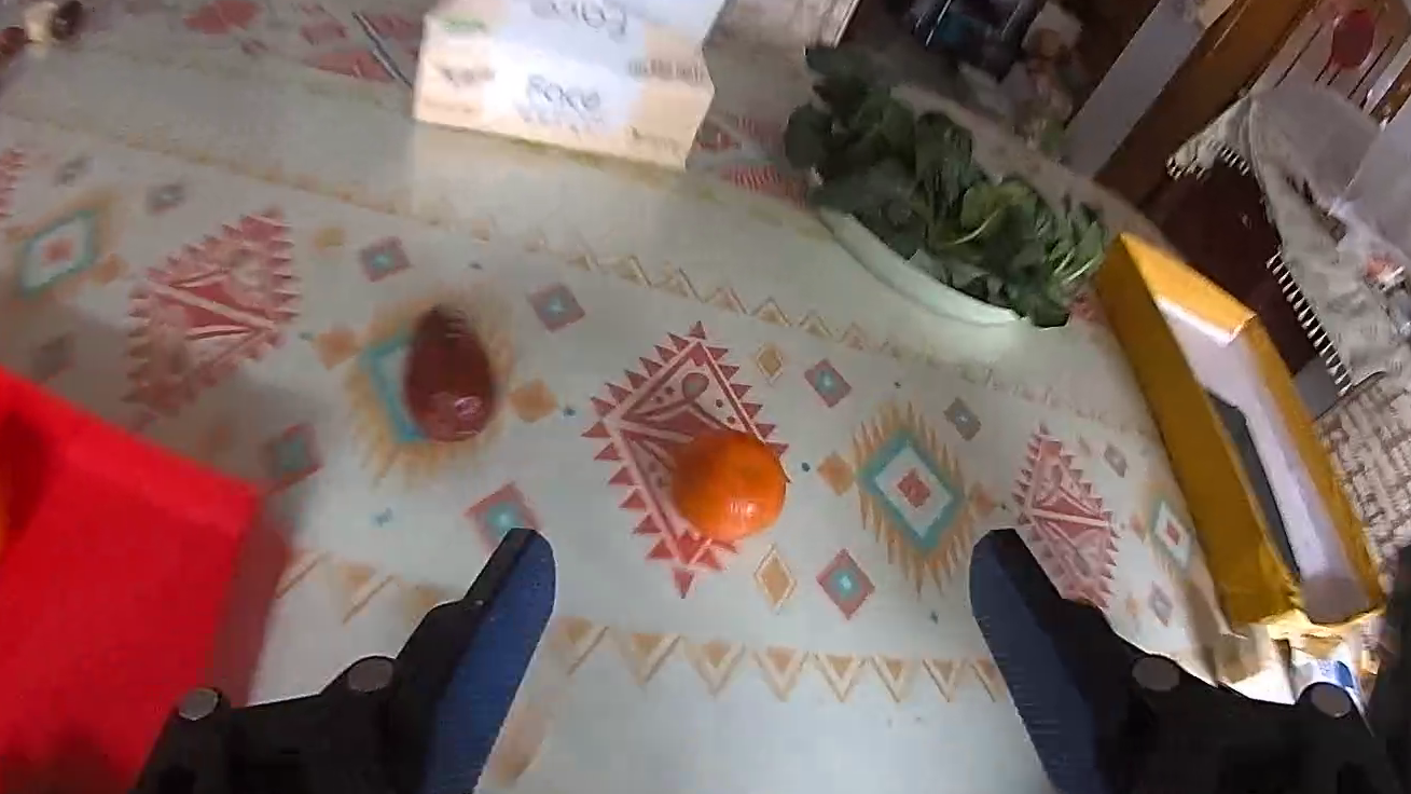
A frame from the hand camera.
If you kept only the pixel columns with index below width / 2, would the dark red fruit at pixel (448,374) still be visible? yes
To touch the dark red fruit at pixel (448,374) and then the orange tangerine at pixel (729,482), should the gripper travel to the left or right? right
